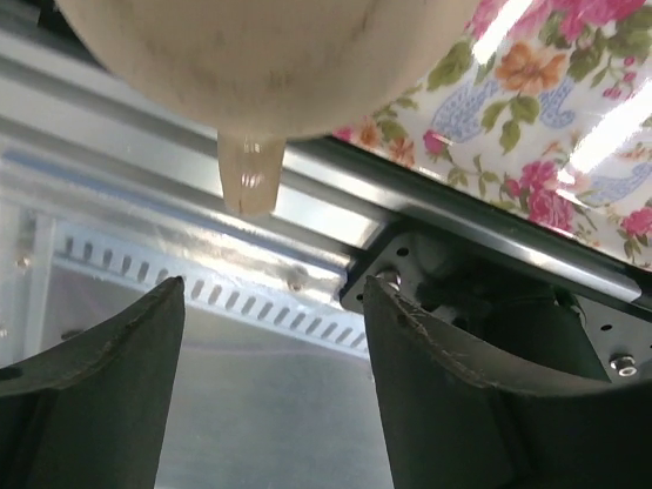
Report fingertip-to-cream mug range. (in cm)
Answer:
8.6 cm
